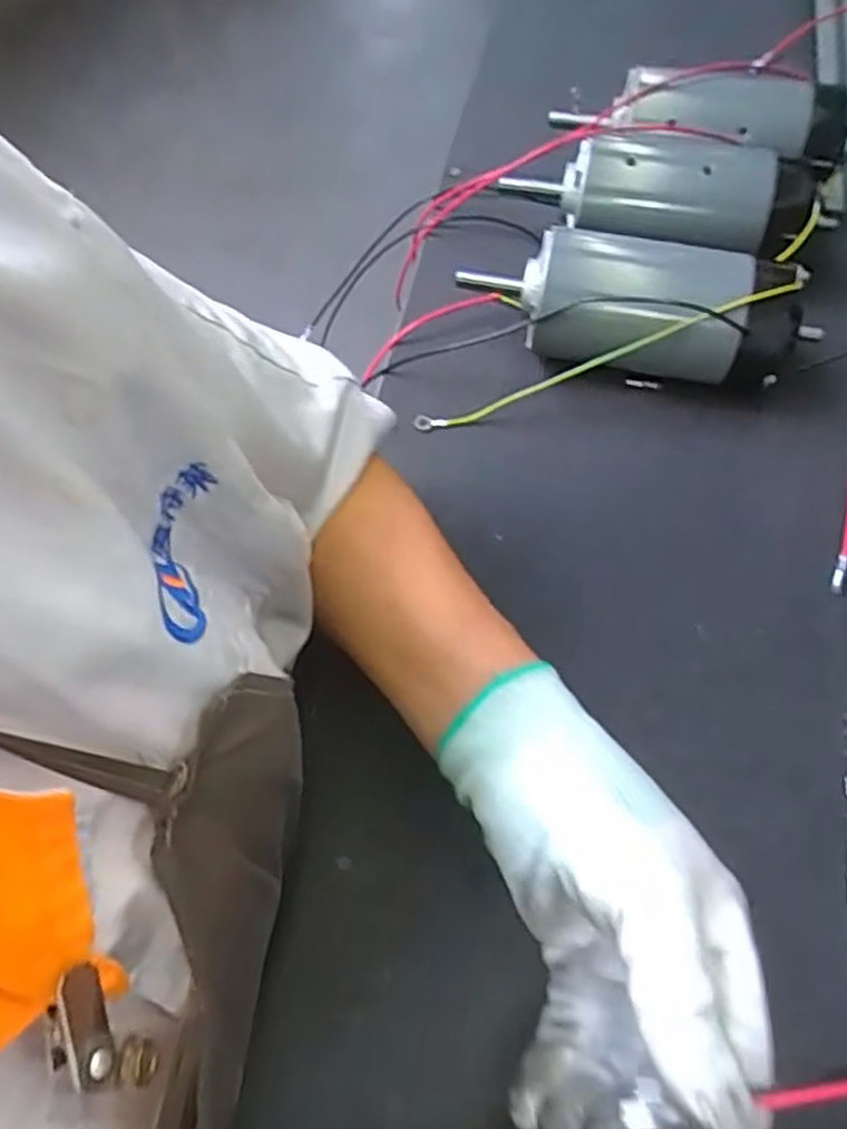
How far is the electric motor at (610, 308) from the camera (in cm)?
48.7
